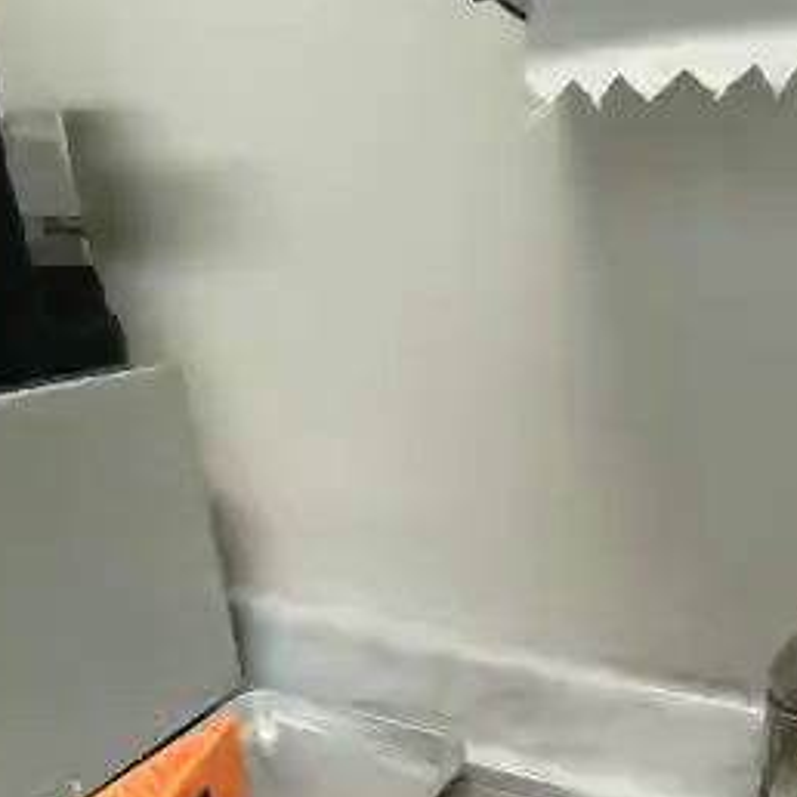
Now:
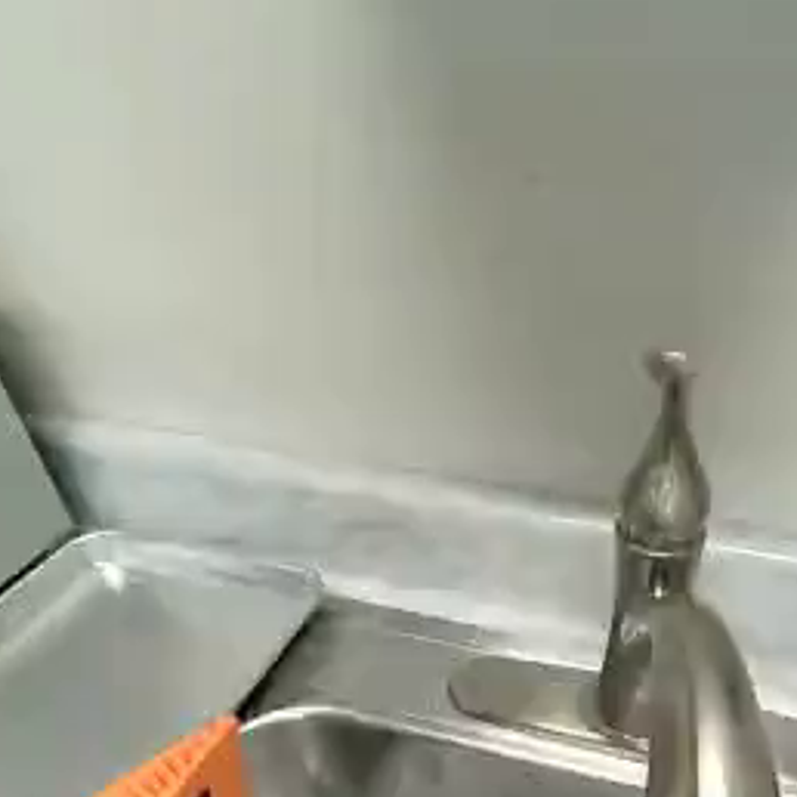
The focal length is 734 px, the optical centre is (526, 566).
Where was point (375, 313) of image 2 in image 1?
[543, 510]
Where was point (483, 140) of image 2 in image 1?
[653, 381]
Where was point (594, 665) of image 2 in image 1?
out of view
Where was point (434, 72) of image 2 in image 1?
[619, 333]
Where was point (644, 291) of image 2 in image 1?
[783, 499]
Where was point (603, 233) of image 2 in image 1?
[749, 452]
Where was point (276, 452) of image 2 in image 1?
[433, 626]
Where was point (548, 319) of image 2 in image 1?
[696, 519]
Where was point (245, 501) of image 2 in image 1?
[399, 669]
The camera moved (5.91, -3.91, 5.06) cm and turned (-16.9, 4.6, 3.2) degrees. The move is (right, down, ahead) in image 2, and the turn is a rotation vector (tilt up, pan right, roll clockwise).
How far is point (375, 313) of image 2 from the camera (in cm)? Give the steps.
Same point in image 1: (543, 510)
Lens distortion: small
Corrected for the turn = (543, 510) rotated by (16.9, -4.6, -3.2) degrees = (473, 281)
Parallax in x = 473 - 375 = 98 px
Pixels from centre = 473 - 526 = -53 px
Depth = (focal length × move right - pixels from centre × move ahead) / parallax = (734 × 5.91 - (-53) × 5.06) / 98 = (4337.94 - (-268.18)) / 98 = 4606.12 / 98 = 47.0 cm
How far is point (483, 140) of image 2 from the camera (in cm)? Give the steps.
Same point in image 1: (653, 381)
Lens distortion: small
Corrected for the turn = (653, 381) rotated by (16.9, -4.6, -3.2) degrees = (587, 121)
Parallax in x = 587 - 483 = 104 px
Pixels from centre = 587 - 526 = 61 px
Depth = (focal length × move right - pixels from centre × move ahead) / parallax = (734 × 5.91 - 61 × 5.06) / 104 = (4337.94 - 308.66) / 104 = 4029.28 / 104 = 38.7 cm
